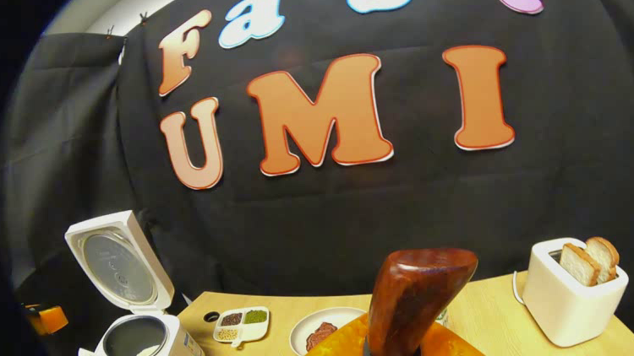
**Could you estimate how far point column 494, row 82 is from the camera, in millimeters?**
Approx. 526 millimeters

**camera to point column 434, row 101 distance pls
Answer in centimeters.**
Approx. 58.9 centimeters

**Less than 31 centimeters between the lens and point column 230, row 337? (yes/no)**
No

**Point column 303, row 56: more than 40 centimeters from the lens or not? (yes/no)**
Yes

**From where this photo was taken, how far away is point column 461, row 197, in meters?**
Approx. 0.614 meters

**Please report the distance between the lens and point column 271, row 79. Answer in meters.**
Approx. 0.707 meters

